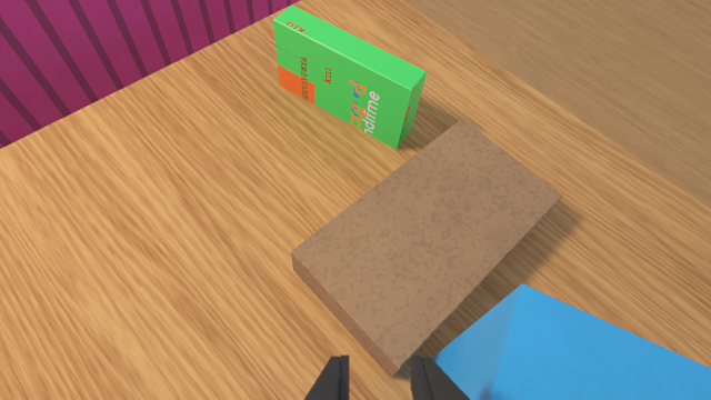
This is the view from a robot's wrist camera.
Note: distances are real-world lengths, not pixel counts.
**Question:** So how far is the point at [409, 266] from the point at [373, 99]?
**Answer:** 12.7 centimetres.

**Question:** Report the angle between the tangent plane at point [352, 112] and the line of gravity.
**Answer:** 0 degrees.

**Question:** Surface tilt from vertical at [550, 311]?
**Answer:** 90 degrees.

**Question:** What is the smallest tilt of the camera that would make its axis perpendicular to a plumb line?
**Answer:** 59 degrees.

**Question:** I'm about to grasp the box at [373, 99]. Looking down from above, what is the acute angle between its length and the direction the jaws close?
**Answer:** 33 degrees.

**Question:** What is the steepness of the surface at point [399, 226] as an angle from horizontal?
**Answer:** 0 degrees.

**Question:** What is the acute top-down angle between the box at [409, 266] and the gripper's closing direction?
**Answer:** 44 degrees.

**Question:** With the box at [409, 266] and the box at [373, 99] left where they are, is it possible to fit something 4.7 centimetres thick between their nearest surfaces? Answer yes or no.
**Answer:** No.

